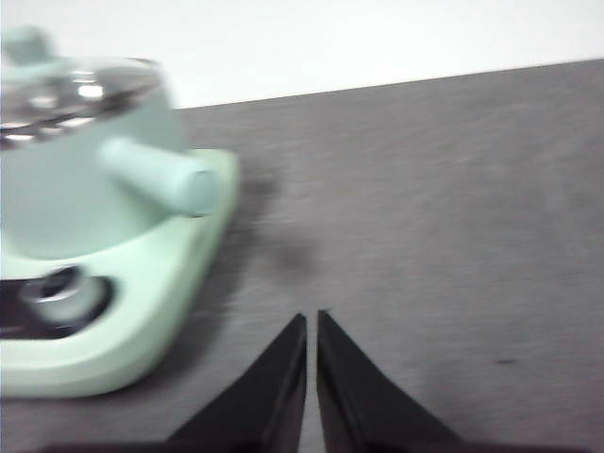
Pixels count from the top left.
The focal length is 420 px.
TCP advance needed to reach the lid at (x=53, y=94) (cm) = 19.3
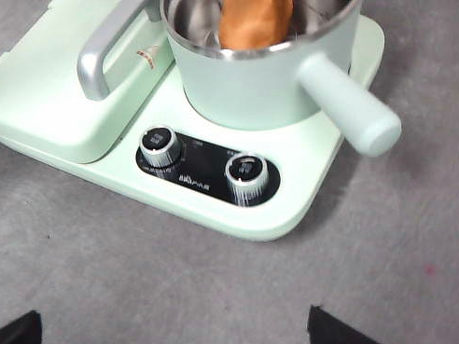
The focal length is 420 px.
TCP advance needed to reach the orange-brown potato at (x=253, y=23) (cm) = 25.6
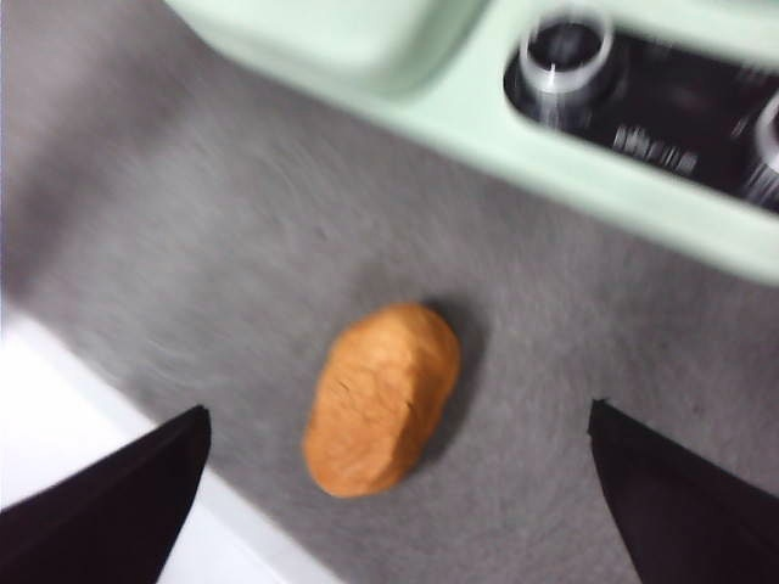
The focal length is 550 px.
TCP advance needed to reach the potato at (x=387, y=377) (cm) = 9.8
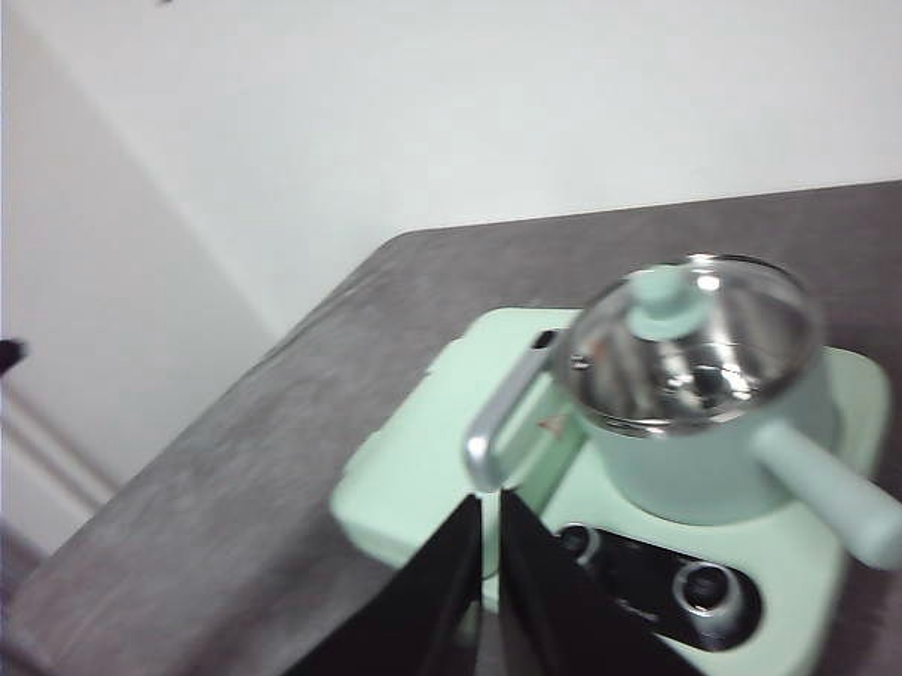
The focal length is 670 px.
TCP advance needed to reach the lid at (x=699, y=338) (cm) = 27.0
